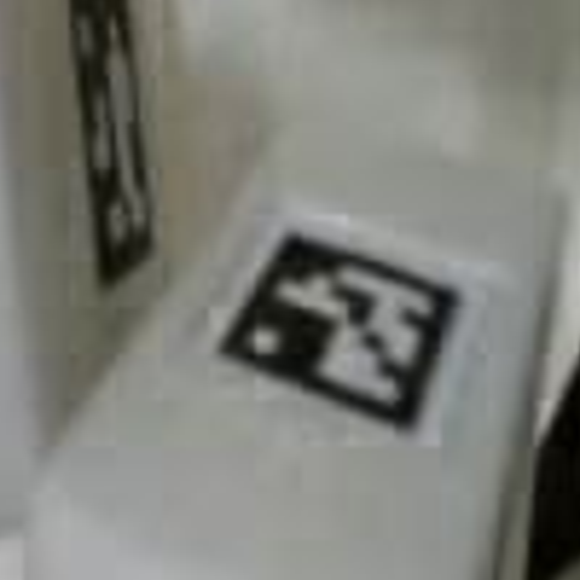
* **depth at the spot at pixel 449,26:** 6.5 in
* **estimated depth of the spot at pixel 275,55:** 6.4 in
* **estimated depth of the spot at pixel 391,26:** 6.5 in
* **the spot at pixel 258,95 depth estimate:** 6.4 in
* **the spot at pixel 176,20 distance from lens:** 6.2 in
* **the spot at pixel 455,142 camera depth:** 6.6 in
